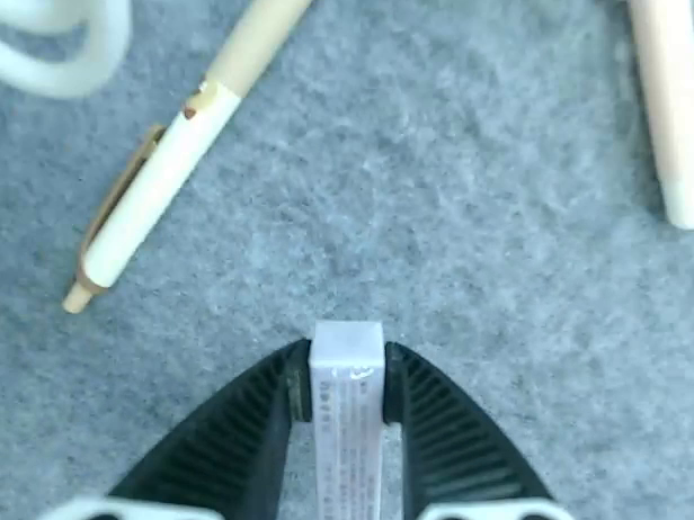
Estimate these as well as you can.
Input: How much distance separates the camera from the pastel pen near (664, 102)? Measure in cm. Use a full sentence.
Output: The pastel pen near (664, 102) is at a depth of 12.7 cm.
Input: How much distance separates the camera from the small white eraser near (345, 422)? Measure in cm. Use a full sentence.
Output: The small white eraser near (345, 422) is at a depth of 12.3 cm.
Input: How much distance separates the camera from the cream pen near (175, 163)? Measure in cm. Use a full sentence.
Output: The cream pen near (175, 163) is at a depth of 13.1 cm.
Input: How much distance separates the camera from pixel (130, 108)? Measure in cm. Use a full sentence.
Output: Pixel (130, 108) is at a depth of 13.5 cm.
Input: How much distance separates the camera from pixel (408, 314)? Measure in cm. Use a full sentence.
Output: Pixel (408, 314) is at a depth of 15.2 cm.
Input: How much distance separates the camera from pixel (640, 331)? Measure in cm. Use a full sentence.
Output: Pixel (640, 331) is at a depth of 15.0 cm.
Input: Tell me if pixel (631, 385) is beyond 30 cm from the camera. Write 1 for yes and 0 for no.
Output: 0
